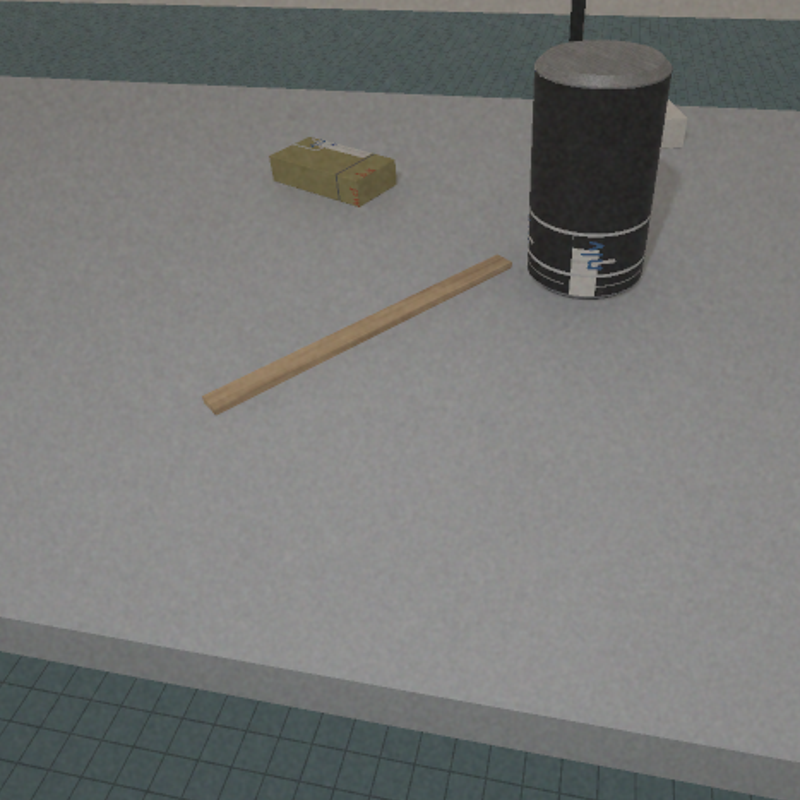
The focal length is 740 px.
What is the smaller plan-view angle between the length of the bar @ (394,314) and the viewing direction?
56 degrees
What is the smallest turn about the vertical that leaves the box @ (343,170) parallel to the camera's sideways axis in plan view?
37 degrees
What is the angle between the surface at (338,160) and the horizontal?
0 degrees
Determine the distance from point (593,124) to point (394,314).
13.9 centimeters
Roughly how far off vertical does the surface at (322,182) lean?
1 degree
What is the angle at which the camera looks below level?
41 degrees
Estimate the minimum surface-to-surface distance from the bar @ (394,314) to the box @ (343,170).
11.4 centimeters
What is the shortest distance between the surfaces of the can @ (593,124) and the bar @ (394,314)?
0.9 centimeters
